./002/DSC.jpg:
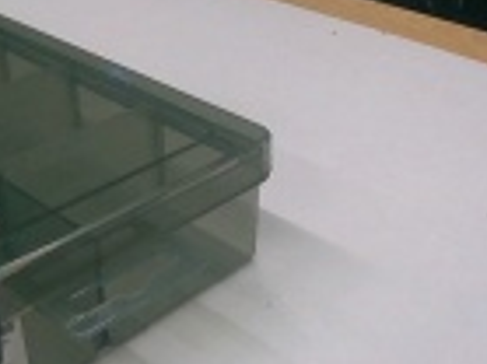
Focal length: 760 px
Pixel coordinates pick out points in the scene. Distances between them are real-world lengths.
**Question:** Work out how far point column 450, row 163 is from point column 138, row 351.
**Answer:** About 161 mm

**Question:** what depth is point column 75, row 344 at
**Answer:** About 205 mm

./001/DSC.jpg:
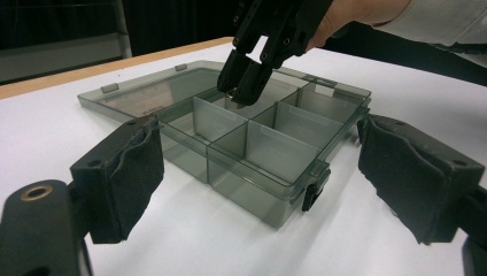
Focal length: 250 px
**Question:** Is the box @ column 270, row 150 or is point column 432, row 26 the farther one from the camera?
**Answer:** Point column 432, row 26

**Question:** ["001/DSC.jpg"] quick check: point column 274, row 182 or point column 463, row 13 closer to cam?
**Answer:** Point column 274, row 182

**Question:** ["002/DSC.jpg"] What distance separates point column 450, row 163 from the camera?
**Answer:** About 316 mm

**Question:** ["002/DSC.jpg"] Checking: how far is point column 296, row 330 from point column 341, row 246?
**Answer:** About 46 mm

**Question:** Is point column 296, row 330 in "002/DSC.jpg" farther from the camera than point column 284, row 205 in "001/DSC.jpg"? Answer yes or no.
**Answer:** Yes

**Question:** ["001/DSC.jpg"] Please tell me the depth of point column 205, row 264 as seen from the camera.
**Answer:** About 145 mm

